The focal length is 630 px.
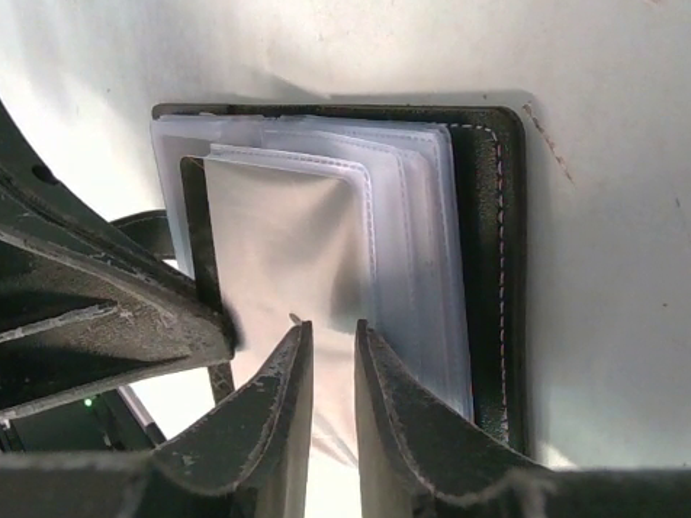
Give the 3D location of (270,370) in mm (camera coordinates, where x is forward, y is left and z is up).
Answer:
(109, 13, -20)

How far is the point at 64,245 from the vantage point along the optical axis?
0.170m

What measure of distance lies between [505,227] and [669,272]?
0.094 feet

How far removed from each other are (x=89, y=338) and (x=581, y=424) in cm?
13.5

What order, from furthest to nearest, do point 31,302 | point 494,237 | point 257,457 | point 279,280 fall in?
point 31,302
point 279,280
point 494,237
point 257,457

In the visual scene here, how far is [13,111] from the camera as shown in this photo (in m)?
0.420

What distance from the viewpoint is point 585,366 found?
0.115m

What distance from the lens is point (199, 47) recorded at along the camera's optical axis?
19.1cm

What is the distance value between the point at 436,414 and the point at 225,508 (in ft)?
0.177

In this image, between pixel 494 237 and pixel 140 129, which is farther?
pixel 140 129

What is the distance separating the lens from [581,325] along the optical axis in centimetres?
11.3

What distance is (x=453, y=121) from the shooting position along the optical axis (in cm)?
11.8

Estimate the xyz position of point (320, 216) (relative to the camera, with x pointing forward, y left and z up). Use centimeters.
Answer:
(13.7, 0.6, 0.9)

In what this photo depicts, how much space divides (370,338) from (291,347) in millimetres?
17

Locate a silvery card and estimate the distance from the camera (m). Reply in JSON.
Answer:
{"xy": [286, 231], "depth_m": 0.148}

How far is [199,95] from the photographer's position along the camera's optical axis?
20.1 cm

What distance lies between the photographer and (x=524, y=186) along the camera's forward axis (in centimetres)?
11.3

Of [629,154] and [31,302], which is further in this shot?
[31,302]

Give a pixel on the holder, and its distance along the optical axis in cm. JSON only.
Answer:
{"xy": [489, 253], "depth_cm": 11.8}
